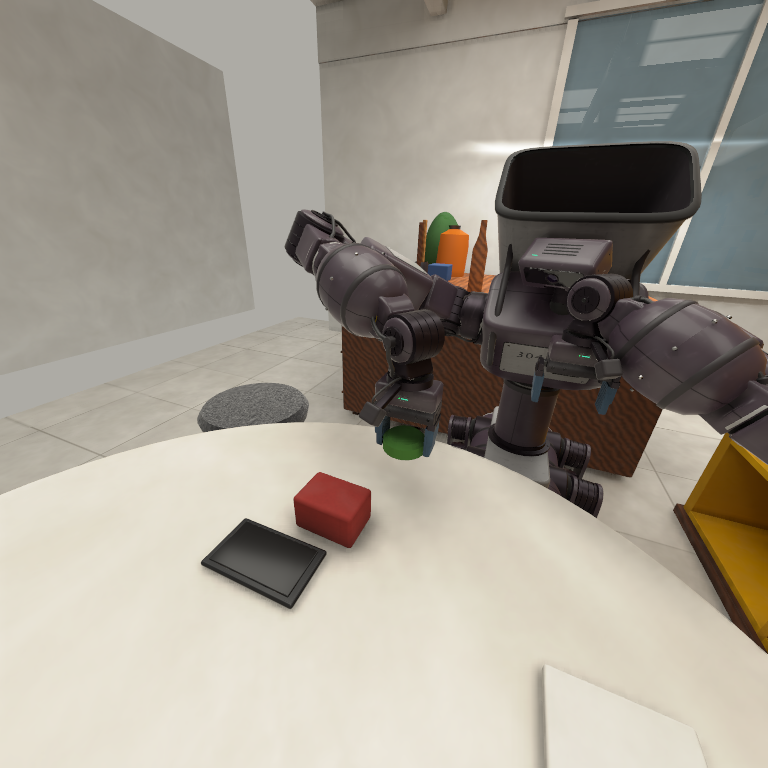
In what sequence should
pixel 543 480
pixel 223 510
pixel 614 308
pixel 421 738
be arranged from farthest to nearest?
pixel 543 480, pixel 223 510, pixel 614 308, pixel 421 738

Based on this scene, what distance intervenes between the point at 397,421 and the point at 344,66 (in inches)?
138.70

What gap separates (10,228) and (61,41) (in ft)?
5.44

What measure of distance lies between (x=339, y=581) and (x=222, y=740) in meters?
0.17

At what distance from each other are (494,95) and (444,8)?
2.484 ft

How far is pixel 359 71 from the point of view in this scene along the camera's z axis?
10.273 feet

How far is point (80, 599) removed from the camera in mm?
398

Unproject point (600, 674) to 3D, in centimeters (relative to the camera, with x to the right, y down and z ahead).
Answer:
(23.1, 31.0, 34.6)

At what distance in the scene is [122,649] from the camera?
0.35 meters

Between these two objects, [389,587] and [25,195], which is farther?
[25,195]

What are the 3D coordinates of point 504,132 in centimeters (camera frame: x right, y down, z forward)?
(107.7, -224.7, 289.5)

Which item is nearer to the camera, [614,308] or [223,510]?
[614,308]

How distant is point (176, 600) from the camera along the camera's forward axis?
400 millimetres

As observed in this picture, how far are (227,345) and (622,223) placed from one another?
3794 mm

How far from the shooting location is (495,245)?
128.35 inches

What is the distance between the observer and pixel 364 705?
31.7 cm

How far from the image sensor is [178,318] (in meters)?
4.17

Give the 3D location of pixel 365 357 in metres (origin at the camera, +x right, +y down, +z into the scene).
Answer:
(-0.119, -0.171, 2.092)

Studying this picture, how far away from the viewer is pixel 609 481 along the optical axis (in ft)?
5.92

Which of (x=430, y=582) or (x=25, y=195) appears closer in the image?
(x=430, y=582)

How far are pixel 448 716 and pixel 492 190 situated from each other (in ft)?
12.00

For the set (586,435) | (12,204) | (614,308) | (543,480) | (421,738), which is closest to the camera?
(421,738)

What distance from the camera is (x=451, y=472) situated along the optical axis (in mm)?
632
